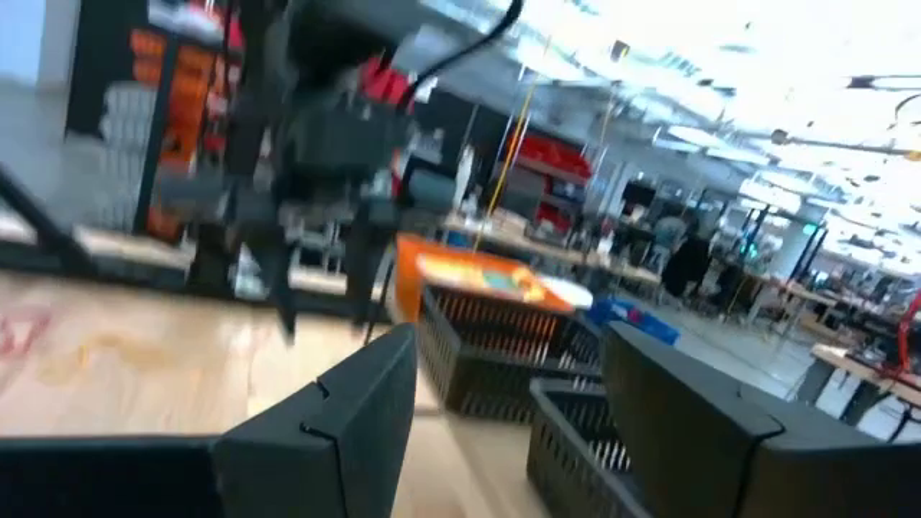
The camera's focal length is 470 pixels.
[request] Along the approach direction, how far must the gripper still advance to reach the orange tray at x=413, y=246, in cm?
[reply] About 35.0 cm
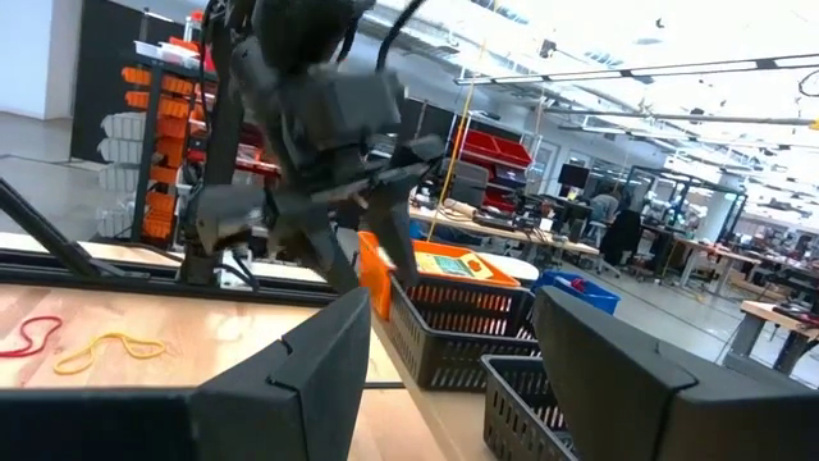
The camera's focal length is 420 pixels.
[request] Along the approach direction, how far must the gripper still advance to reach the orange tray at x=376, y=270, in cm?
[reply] About 27.0 cm
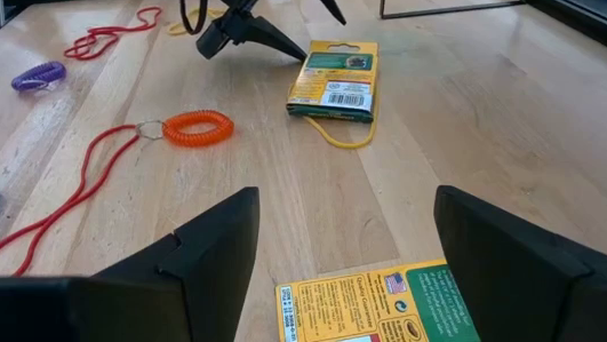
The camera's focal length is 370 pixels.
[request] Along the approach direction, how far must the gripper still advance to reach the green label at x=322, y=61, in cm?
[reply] About 27.5 cm
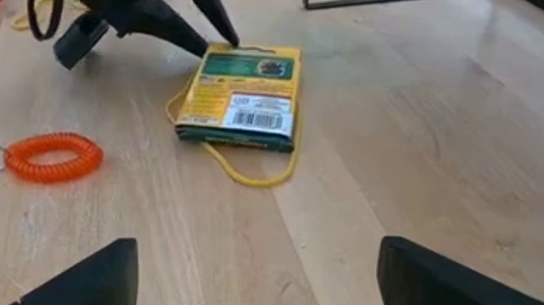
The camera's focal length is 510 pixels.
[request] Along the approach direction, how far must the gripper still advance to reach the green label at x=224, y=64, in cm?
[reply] About 27.5 cm
